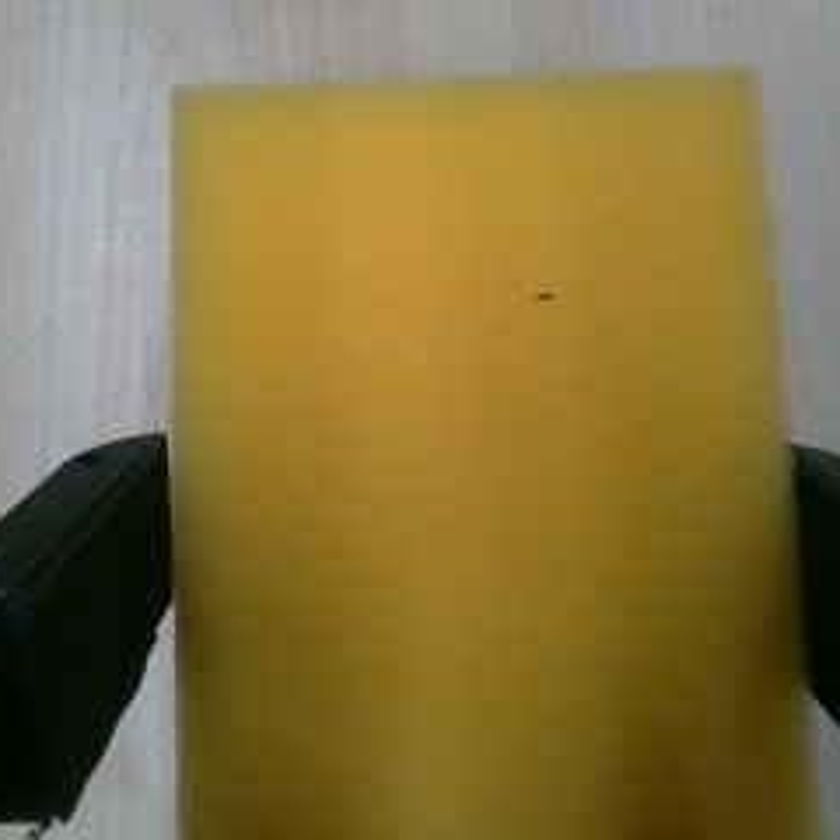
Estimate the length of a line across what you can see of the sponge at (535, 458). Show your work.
Actual size: about 6.2 cm
Opposite edges: (177, 465), (786, 454)
Apparent size = sqrt((786 - 177)^2 + (465 - 454)^2) = 609 px
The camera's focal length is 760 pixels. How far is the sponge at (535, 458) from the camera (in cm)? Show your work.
Distance from the camera = focal length * actual size / apparent size = 760 * 6.2 / 609 = 7.7 cm
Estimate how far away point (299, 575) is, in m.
0.07
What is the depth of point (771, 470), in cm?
7.7
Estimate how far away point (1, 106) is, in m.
0.13
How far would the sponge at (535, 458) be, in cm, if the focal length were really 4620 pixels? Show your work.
Distance from the camera = focal length * actual size / apparent size = 4620 * 6.2 / 609 = 47.0 cm
